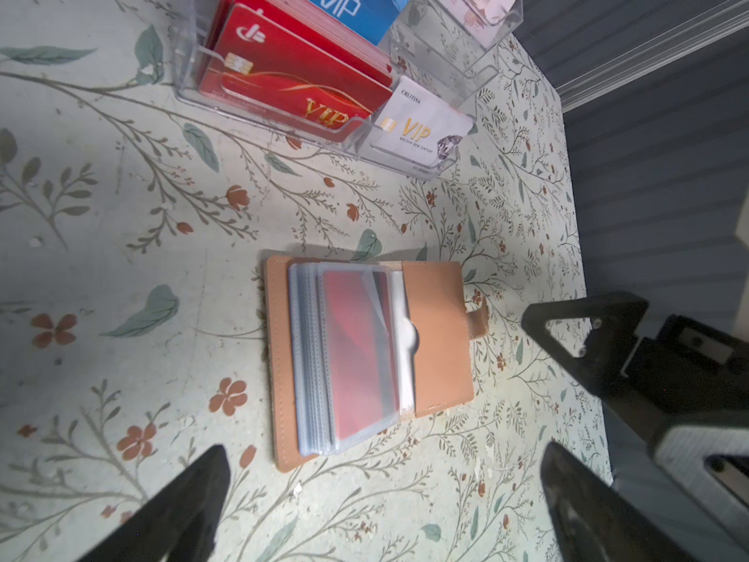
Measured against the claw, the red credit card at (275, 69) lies left.
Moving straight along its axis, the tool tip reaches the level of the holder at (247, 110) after 129 millimetres.
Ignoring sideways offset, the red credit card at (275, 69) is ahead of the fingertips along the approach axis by 113 millimetres.
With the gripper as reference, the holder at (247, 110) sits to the left.
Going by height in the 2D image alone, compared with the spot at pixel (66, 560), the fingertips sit higher.
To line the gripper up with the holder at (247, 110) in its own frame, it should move 70 millimetres left and 89 millimetres up.
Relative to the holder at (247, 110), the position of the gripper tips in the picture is lower.
